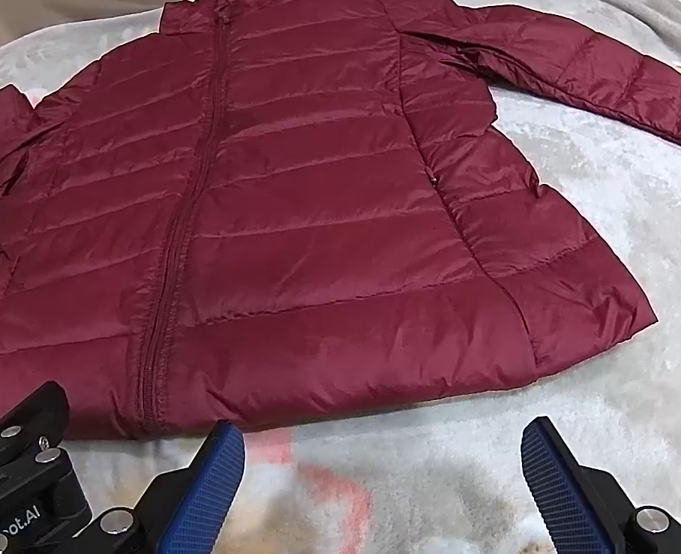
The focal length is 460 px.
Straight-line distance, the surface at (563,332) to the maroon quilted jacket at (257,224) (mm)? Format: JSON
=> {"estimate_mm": 204}
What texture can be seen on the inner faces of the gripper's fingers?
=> The inner faces are covered in a fine, ridged, grid-like texture.
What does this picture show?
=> A maroon quilted jacket with a front zip lies spread out on a pale, soft-looking cloth, with two gripper fingers in front of it.
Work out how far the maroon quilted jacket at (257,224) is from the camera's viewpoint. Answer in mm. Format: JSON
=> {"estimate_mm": 306}
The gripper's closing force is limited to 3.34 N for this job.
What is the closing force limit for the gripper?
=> 3.34 N
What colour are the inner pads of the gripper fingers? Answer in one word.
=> Blue
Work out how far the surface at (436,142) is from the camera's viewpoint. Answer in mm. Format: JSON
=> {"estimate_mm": 351}
